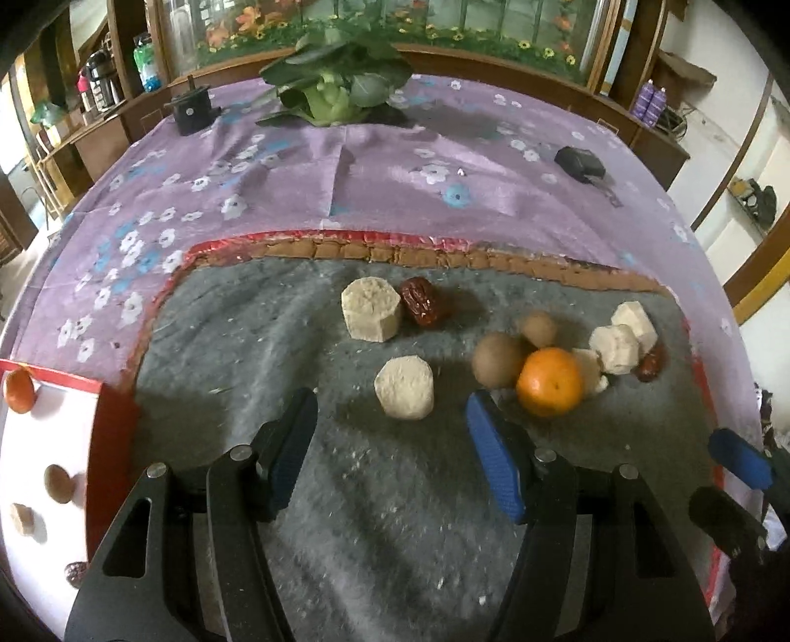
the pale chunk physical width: 25 mm.
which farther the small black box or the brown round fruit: The small black box.
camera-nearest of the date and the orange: The orange.
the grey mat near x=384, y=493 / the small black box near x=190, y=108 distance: 482 mm.
